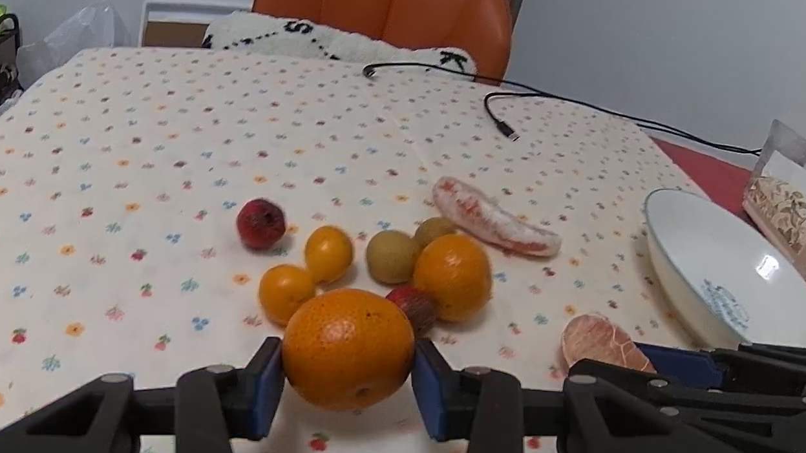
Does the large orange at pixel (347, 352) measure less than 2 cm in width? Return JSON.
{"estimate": false}

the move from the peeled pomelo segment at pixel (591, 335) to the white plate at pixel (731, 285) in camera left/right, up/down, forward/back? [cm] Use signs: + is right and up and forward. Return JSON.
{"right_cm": 19.6, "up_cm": 0.5, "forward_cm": 9.8}

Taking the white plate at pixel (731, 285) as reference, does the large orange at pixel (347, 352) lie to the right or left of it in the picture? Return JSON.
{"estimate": "left"}

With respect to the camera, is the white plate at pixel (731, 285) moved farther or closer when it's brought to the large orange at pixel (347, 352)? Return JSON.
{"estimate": "closer"}

